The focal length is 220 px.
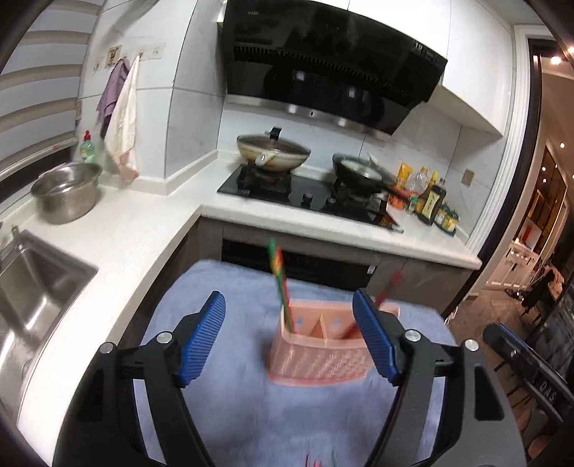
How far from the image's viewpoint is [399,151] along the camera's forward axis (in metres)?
1.128

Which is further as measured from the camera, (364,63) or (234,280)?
(364,63)

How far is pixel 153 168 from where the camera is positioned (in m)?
0.610

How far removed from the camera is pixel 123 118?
471 millimetres

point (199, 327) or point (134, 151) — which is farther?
point (134, 151)

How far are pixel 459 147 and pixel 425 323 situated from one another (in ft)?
4.044

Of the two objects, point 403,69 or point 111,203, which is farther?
point 403,69

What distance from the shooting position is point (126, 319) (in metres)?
0.293

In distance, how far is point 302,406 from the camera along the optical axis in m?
0.268

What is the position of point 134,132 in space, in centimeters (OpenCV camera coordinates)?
(-49.0, -32.3, 52.9)

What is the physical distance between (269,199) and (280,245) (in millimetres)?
172

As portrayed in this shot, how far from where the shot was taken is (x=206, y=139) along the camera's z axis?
92.7 cm

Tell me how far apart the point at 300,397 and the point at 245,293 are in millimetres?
253

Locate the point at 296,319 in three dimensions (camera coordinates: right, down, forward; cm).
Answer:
(1.3, 12.3, 29.8)

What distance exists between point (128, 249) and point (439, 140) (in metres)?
1.607

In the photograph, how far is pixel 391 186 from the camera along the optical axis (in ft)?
2.797

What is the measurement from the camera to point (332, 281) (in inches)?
33.47

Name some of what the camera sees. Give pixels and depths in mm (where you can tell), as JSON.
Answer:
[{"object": "green chopstick", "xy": [278, 278], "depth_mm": 257}, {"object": "black stove", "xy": [305, 190]}, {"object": "sink", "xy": [32, 287]}, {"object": "pink slotted utensil basket", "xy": [319, 353], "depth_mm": 249}, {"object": "blue towel", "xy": [250, 412], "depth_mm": 245}, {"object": "steel bowl", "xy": [64, 194]}]
